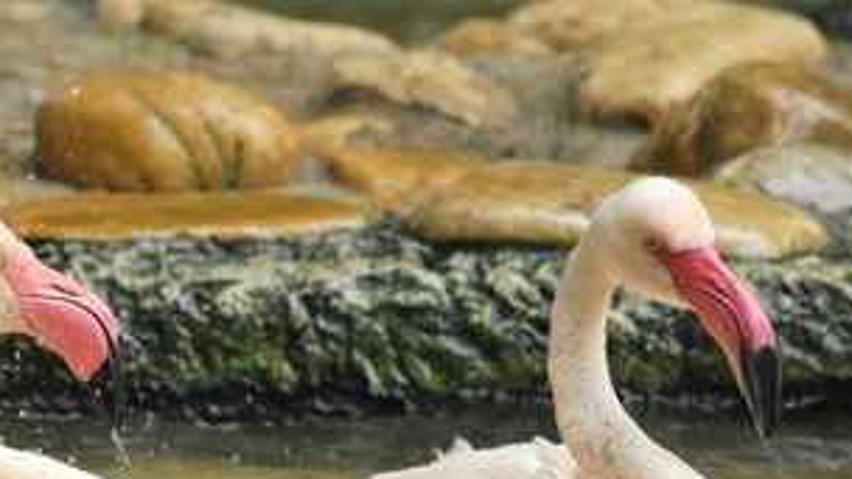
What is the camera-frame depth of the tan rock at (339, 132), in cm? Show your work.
Edges: (301, 140), (392, 121)
Physical size across the view: about 31.7 cm
Apparent size = sqrt((392 - 301)^2 + (140 - 121)^2) = 93 px
Focal length: about 4740 px
Depth = focal length * physical size / apparent size = 4740 * 31.7 / 93 = 1615.7 cm
